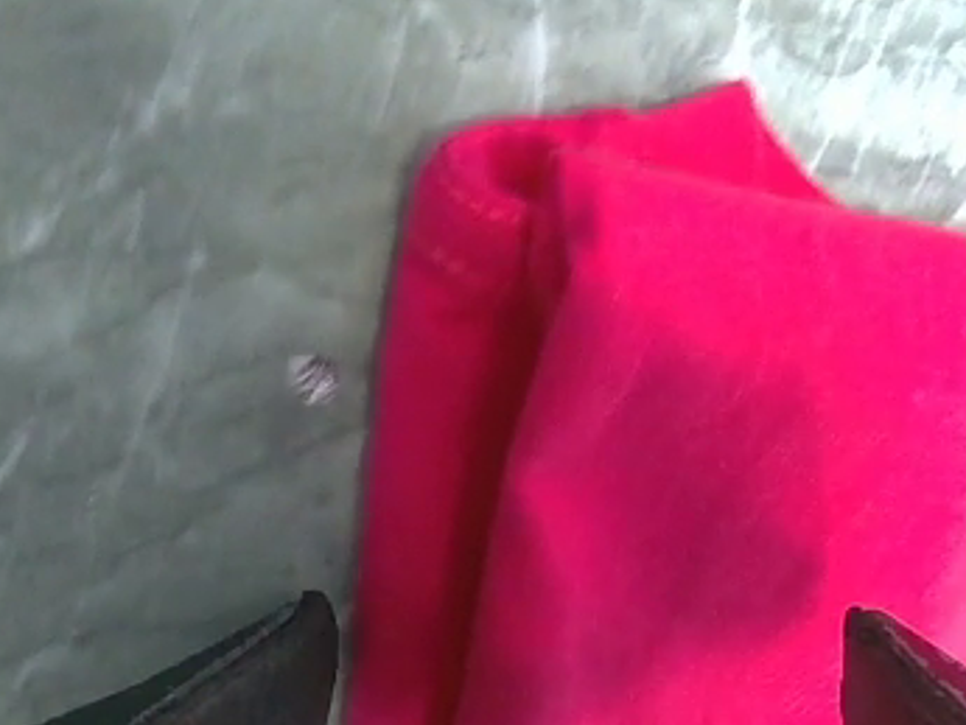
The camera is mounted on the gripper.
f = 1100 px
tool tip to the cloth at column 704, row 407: 34 mm
